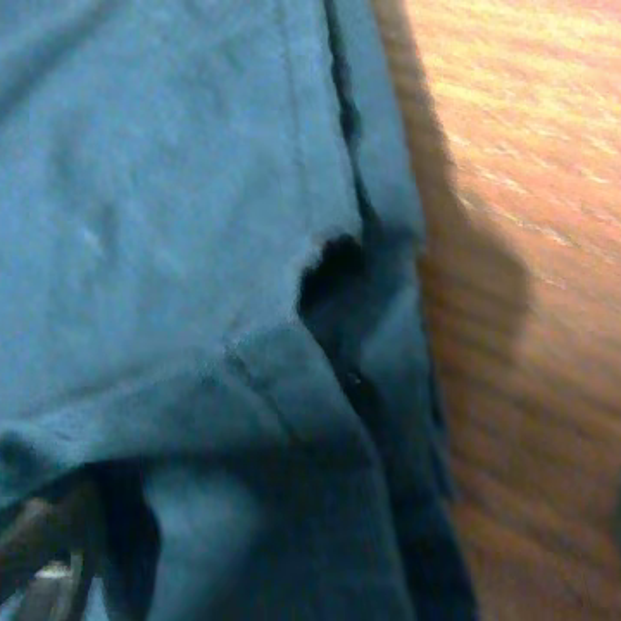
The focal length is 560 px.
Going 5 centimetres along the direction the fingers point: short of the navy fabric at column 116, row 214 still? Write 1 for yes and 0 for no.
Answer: 1
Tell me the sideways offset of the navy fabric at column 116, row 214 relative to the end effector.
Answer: Left 6.1 centimetres.
